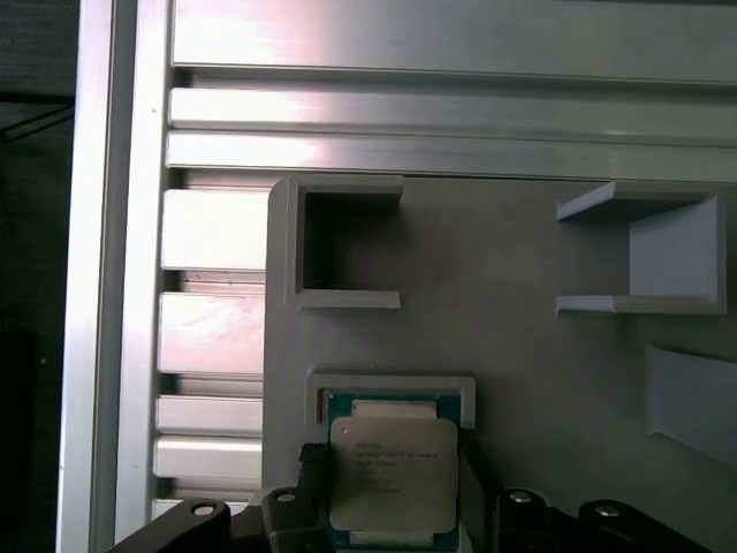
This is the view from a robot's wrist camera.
<question>What's the camera depth reading for the cpu seen at x=393, y=468? A rough figure will do.</question>
<answer>About 0.15 metres.</answer>
<question>What's the camera depth reading for the spot at x=327, y=394? A rough figure will do.</question>
<answer>About 0.16 metres.</answer>
<question>What's the camera depth reading for the spot at x=424, y=226? A rough figure will do.</question>
<answer>About 0.17 metres.</answer>
<question>What's the camera depth reading for the spot at x=173, y=233? A rough figure will do.</question>
<answer>About 0.18 metres.</answer>
<question>What's the camera depth reading for the spot at x=472, y=50? A rough figure will do.</question>
<answer>About 0.18 metres.</answer>
<question>What's the camera depth reading for the spot at x=272, y=150? A rough figure will do.</question>
<answer>About 0.18 metres.</answer>
<question>Of the spot at x=25, y=190 and the spot at x=121, y=487, is the latter farther from the camera? Reply YES or NO.</question>
<answer>NO.</answer>
